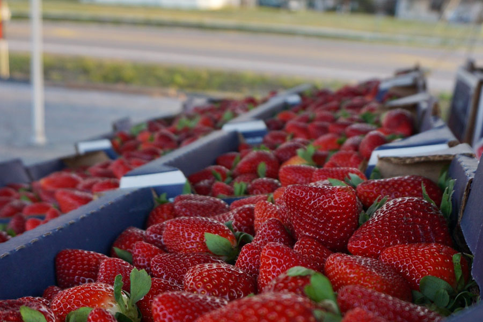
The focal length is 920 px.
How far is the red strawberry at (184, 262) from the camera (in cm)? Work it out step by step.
Endpoints: (150, 262), (224, 262)
Physical span ≈ 4.5 cm
Apparent span = 224 - 150 = 74 px
Distance = focal length × physical span / apparent span = 920 × 4.5 / 74 = 55.9 cm
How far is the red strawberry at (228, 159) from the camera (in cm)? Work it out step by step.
Endpoints: (215, 160), (239, 160)
Physical span ≈ 2.3 cm
Apparent span = 239 - 215 = 24 px
Distance = focal length × physical span / apparent span = 920 × 2.3 / 24 = 88.2 cm
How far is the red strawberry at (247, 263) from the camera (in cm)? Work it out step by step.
Endpoints: (257, 244), (245, 272)
Physical span ≈ 1.8 cm
Apparent span = √((257 - 245)² + (272 - 244)²) = 30 px
Distance = focal length × physical span / apparent span = 920 × 1.8 / 30 = 55.2 cm
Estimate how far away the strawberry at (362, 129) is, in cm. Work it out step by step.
Endpoints: (345, 131), (375, 126)
Physical span ≈ 3.2 cm
Apparent span = √((375 - 345)² + (131 - 126)²) = 30 px
Distance = focal length × physical span / apparent span = 920 × 3.2 / 30 = 98.1 cm
